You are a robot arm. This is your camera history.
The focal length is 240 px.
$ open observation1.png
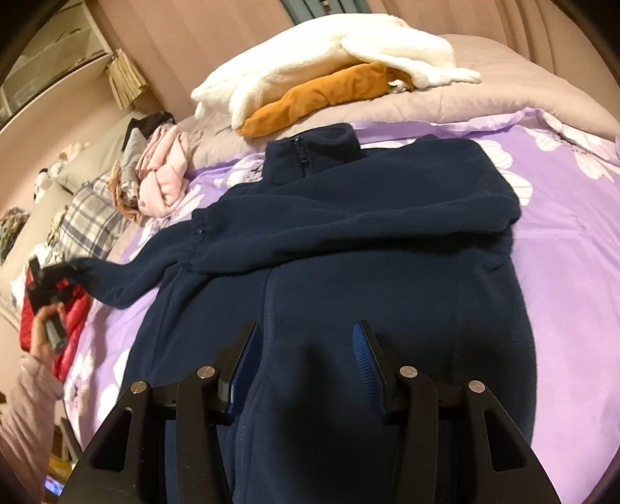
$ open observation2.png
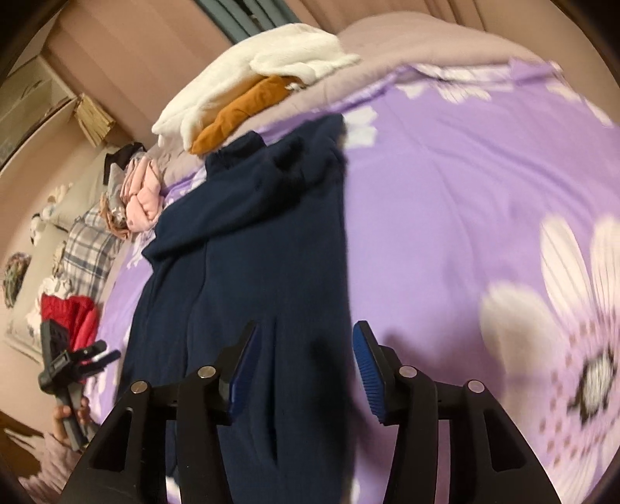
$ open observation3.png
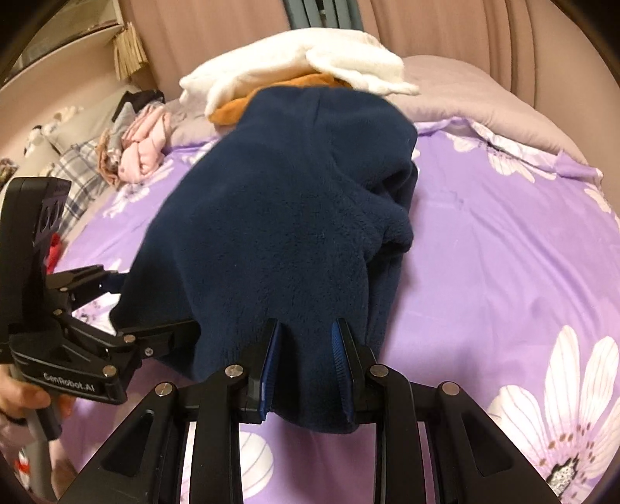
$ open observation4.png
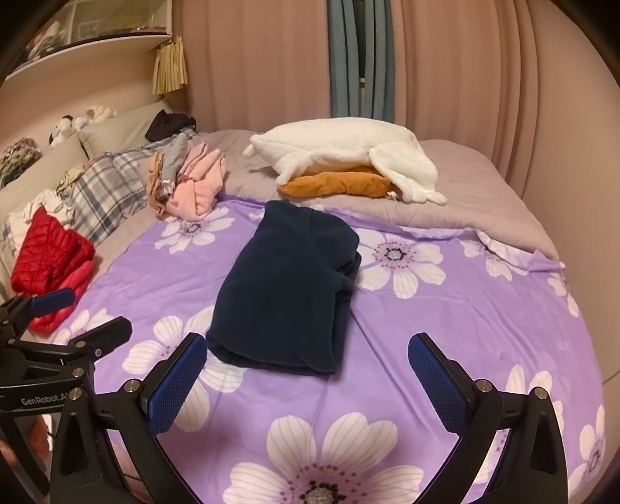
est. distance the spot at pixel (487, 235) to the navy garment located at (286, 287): 0.566 metres.
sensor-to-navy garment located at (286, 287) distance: 0.305 metres.
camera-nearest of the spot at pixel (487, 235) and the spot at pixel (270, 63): The spot at pixel (487, 235).
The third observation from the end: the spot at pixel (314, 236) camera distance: 0.223 metres.
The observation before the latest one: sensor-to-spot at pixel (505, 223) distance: 0.176 metres.
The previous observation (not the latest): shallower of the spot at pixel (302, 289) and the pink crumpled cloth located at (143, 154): The spot at pixel (302, 289).
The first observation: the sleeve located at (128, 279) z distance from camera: 0.377 metres.
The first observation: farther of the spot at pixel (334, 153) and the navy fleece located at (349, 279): The spot at pixel (334, 153).
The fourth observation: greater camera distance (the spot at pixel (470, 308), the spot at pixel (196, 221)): The spot at pixel (196, 221).
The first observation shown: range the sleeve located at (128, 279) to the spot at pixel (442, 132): 0.601 metres.
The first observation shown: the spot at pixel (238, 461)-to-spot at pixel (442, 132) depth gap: 0.130 metres.
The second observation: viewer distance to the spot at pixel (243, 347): 0.092 metres.
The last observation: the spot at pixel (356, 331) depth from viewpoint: 0.356 metres.
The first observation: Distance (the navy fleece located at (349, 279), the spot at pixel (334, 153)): 0.155 metres.
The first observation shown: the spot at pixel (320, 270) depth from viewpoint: 0.203 metres.
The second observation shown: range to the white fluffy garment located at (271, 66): 0.389 metres.
